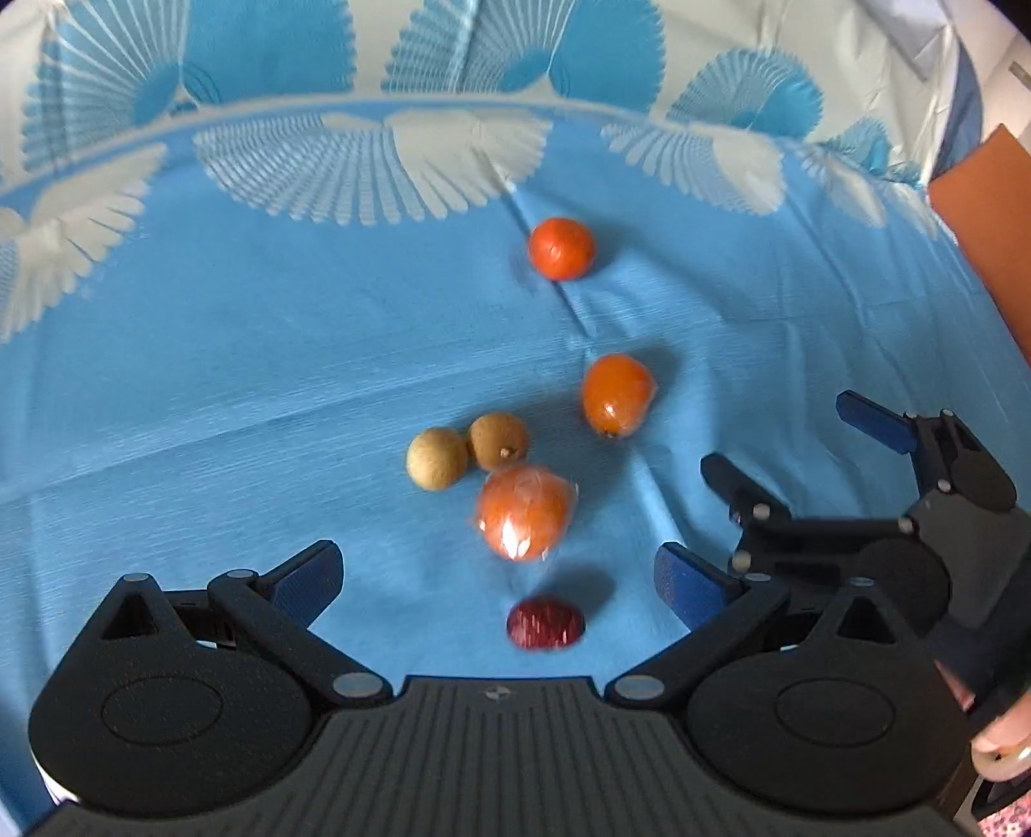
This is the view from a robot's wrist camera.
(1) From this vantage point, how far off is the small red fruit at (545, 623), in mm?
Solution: Roughly 170 mm
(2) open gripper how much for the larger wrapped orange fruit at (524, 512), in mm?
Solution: Roughly 35 mm
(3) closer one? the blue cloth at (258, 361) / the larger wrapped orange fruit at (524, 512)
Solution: The larger wrapped orange fruit
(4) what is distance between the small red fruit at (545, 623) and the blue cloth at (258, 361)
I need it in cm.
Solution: Roughly 17.0 cm
